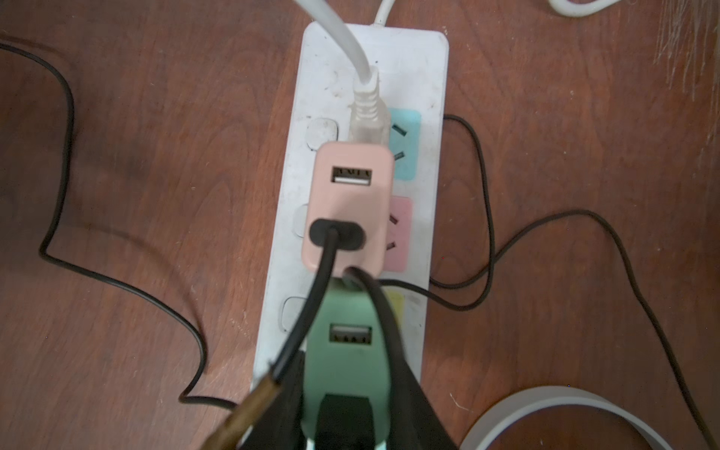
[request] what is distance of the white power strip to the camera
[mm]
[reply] roughly 130 mm
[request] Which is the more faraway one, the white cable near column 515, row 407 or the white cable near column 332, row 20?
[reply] the white cable near column 515, row 407
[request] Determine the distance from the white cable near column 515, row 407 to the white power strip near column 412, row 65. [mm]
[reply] roughly 175 mm
